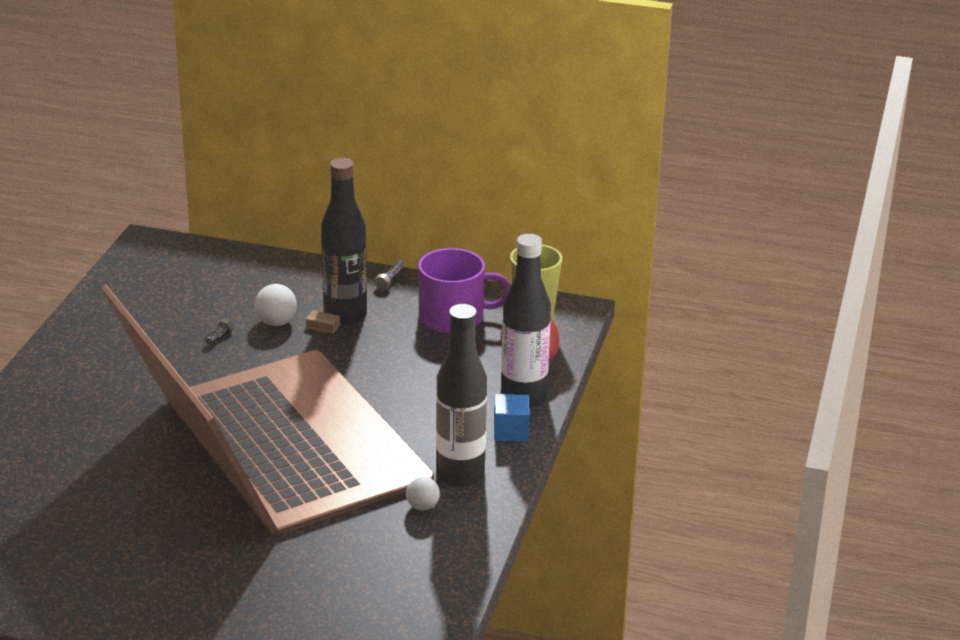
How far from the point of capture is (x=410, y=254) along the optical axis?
3027 millimetres

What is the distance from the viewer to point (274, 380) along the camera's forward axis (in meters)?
2.491

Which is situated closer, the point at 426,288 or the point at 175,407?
the point at 175,407

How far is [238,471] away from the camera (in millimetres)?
2162

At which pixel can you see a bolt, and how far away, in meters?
[222, 329], 2.589 meters

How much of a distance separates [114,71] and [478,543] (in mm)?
3323

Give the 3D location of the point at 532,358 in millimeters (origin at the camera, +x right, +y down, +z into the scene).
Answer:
(66, 48, 2430)

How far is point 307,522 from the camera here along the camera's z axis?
225.4cm

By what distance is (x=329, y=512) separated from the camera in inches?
89.18

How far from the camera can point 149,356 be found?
2290 millimetres

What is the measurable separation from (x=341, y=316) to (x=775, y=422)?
153.7cm

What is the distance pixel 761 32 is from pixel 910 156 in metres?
0.811

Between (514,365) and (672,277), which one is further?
(672,277)

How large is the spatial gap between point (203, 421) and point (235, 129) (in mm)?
940

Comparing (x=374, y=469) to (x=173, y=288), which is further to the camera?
(x=173, y=288)

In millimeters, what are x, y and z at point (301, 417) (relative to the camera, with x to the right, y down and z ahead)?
(-224, 122, 2421)

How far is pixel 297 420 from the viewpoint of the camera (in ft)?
7.925

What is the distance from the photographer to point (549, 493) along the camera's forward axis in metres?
3.200
